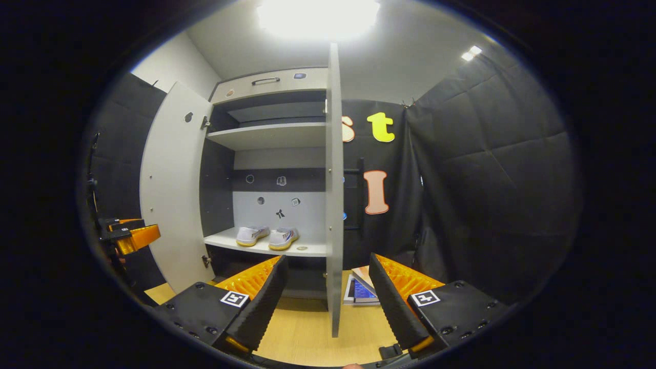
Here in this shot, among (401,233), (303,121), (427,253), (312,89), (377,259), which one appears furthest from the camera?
(401,233)

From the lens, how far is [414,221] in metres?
1.039

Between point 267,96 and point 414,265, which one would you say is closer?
point 267,96

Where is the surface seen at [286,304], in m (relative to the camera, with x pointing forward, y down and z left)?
(0.478, 0.523, 0.168)

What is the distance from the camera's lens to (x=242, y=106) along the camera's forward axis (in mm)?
550

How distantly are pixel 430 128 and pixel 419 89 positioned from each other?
66.0cm

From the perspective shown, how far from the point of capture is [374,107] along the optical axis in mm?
1181

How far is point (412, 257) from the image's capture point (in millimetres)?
1013

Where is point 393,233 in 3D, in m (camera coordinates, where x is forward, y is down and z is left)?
(1.092, 0.381, -0.477)

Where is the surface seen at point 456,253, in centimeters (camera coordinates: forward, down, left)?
(62.5, 41.1, -70.3)

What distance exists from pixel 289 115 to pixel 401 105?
1.063m

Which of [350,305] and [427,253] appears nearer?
[350,305]

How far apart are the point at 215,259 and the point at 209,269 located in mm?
66

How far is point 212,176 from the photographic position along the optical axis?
1.816 ft

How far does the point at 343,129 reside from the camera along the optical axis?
1150 mm

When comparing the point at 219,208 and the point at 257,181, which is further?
the point at 257,181

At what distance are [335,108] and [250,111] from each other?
23.29 inches

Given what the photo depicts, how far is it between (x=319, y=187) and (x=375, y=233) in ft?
2.067

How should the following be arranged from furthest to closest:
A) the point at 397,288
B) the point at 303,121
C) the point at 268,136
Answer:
the point at 303,121
the point at 268,136
the point at 397,288

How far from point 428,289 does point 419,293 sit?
0.051ft

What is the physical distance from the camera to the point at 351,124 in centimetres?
115.9

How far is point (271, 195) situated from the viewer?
28.78 inches

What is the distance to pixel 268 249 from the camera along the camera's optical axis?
46.8 cm
